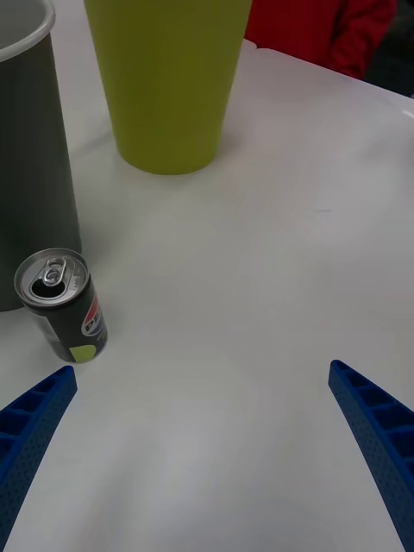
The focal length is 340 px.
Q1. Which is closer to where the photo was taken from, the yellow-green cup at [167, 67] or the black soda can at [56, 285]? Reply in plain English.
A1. The black soda can, I think.

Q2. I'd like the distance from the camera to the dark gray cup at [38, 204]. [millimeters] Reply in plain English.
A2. It's about 275 mm away.

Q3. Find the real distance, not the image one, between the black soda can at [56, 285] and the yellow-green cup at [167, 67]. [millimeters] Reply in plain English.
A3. About 270 mm, straight-line.

